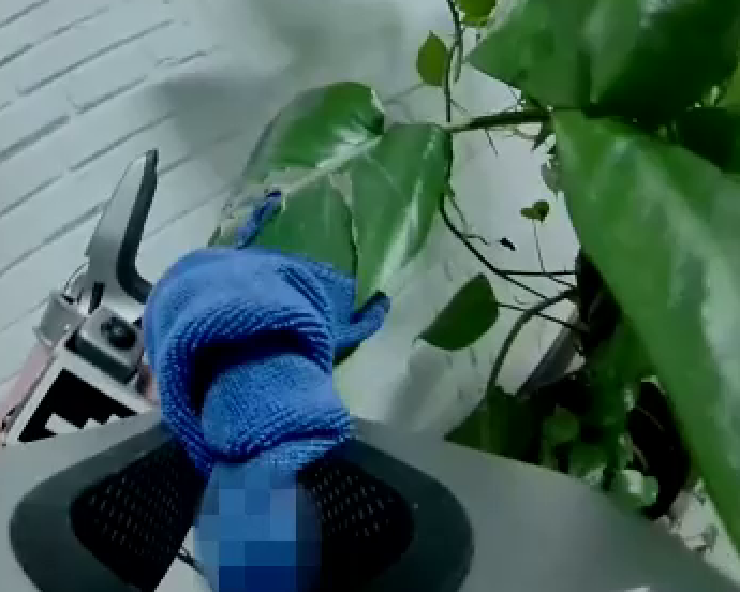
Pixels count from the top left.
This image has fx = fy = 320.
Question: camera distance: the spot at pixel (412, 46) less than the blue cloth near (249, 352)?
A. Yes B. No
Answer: B.

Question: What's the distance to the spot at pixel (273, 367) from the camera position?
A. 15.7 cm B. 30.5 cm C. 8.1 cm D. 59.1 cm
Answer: C.

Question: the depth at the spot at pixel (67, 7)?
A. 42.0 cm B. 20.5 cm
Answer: B.

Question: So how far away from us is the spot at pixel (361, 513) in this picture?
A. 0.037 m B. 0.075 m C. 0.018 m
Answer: B.

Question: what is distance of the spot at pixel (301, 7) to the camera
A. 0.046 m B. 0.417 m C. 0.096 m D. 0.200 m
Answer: B.

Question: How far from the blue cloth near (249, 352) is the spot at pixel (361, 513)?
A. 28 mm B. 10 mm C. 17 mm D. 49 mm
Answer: D.

